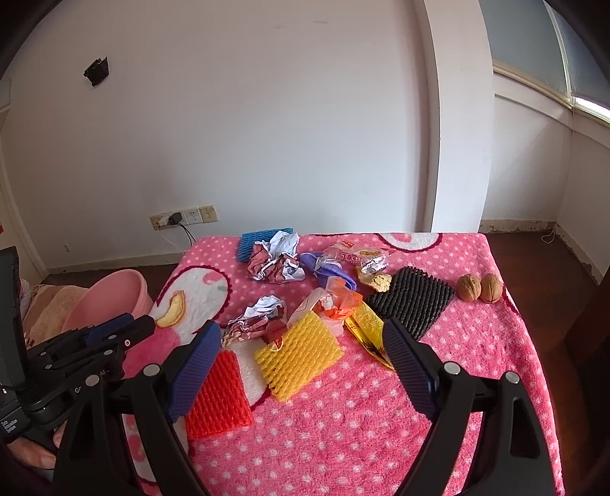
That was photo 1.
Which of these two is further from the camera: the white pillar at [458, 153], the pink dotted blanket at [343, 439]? the white pillar
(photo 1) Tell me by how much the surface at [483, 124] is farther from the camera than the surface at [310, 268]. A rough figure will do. about 10 inches
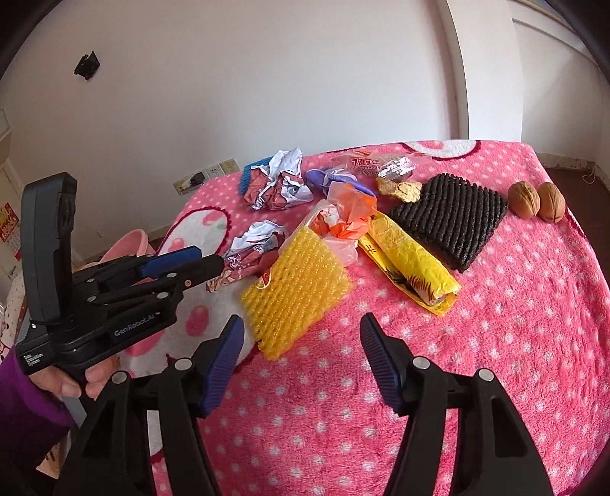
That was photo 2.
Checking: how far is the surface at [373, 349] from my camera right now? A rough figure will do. about 4 inches
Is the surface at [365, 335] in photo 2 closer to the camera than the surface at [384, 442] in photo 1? yes
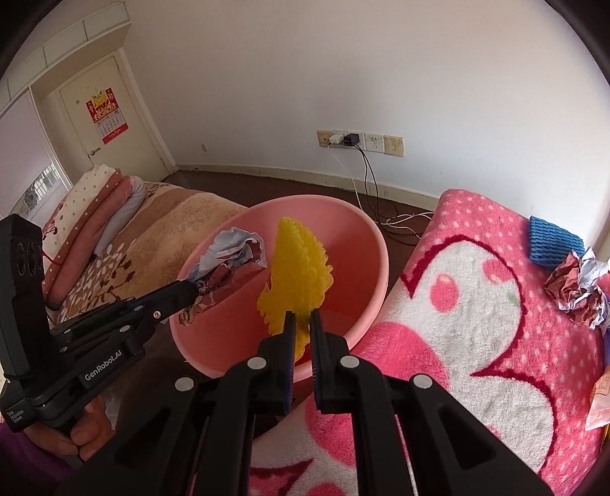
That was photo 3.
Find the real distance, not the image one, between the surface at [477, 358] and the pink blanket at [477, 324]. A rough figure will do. about 1 inch
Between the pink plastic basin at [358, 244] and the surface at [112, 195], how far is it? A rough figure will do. about 21 inches
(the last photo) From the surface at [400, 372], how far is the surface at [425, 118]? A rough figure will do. about 33 inches
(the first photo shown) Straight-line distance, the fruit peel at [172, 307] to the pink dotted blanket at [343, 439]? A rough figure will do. about 11 inches
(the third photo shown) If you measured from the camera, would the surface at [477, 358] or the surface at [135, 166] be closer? the surface at [477, 358]
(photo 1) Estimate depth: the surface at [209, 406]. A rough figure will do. about 7 inches
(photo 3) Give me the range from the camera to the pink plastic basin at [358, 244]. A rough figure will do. about 9 inches
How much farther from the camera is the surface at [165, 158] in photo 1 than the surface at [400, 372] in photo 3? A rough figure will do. 29 inches
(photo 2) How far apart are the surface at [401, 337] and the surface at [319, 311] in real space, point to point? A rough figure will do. about 2 inches
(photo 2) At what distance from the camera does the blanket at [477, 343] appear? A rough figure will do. about 4 inches
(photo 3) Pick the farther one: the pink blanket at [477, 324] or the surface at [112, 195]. the surface at [112, 195]
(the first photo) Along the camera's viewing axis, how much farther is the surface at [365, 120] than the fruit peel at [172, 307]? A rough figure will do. about 18 inches
